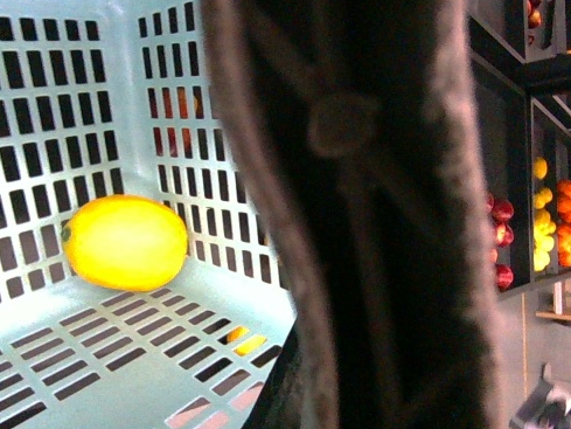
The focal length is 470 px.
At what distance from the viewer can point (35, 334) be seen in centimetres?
29.8

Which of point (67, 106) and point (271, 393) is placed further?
point (67, 106)

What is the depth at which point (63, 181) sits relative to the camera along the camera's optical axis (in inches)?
12.35

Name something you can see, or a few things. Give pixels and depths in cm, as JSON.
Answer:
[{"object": "lemon", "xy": [126, 243], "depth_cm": 30.4}]

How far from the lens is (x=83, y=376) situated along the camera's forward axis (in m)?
0.263

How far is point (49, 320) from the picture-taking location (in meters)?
0.310

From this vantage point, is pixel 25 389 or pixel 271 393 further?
pixel 25 389

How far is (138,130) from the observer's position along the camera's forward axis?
1.094 ft

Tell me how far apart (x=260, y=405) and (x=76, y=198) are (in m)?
0.275

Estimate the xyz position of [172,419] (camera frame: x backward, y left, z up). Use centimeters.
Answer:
(-23.4, 5.7, -10.3)

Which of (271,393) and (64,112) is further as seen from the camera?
(64,112)

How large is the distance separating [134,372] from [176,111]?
0.166 metres

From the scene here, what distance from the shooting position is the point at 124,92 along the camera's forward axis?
32.5cm

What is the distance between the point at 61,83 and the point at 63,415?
0.659ft

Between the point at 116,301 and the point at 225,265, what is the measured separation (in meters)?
0.083

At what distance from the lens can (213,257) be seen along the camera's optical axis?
337 millimetres

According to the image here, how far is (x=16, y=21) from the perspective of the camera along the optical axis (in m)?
0.273

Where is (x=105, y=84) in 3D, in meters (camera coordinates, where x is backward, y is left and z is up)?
(-0.318, 0.123, 0.089)
